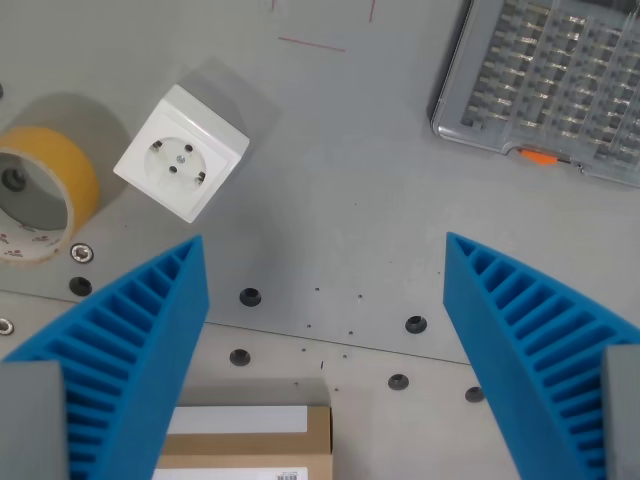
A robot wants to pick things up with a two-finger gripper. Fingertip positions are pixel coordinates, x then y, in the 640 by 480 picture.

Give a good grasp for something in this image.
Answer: [[132, 115], [234, 187]]

